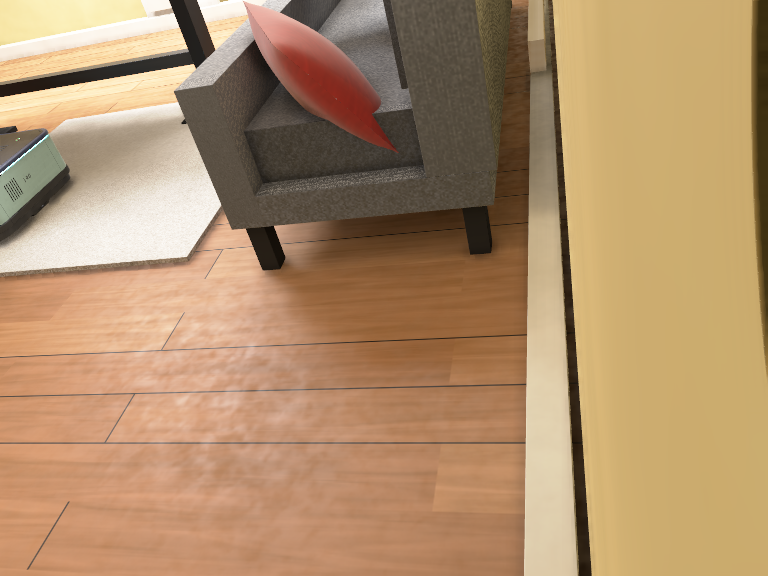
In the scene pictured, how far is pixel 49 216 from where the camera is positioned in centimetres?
267.6

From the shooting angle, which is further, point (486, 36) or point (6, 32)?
point (6, 32)

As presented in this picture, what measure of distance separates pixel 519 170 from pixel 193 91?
1.066 m

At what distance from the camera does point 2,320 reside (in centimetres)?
215.9

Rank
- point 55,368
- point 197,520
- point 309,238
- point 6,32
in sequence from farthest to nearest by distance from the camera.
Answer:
point 6,32 > point 309,238 > point 55,368 > point 197,520

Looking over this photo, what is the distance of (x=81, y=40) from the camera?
5.105 meters

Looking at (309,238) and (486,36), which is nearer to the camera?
(486,36)

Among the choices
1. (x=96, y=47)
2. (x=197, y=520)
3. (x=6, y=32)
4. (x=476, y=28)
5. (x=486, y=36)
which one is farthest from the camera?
(x=6, y=32)

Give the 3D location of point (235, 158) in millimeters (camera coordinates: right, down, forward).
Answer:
(-393, -342, 1767)

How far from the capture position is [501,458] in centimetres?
132.1

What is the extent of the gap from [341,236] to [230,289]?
381 mm

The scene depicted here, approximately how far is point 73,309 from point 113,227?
458 mm

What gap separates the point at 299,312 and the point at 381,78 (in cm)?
69.7

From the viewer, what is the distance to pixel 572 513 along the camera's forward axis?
1.086 meters

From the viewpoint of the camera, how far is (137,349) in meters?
1.873

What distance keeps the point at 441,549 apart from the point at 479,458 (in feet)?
0.678

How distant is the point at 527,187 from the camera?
2.101m

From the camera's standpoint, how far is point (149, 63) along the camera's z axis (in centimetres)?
316.3

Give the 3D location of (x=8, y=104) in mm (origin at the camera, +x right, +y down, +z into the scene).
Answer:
(-2392, -1169, 4259)

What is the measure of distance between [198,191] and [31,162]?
2.417ft

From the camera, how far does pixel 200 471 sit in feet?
4.808

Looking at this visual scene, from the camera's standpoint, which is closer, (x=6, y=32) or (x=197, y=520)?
(x=197, y=520)

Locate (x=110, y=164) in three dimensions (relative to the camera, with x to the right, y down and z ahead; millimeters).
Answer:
(-1219, -550, 2980)
